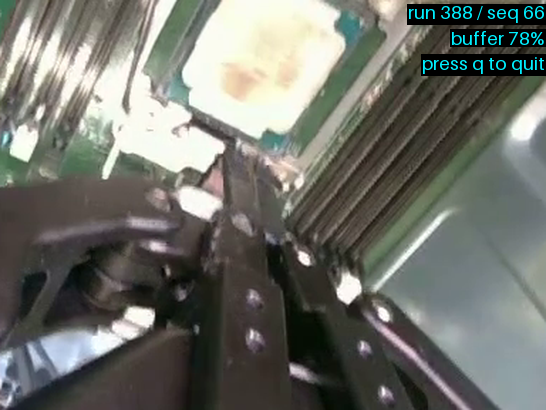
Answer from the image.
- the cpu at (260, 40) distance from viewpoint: 18 cm
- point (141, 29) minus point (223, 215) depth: 6 cm
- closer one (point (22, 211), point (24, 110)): point (22, 211)
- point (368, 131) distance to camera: 21 cm
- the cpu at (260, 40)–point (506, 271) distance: 11 cm
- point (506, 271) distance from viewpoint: 19 cm
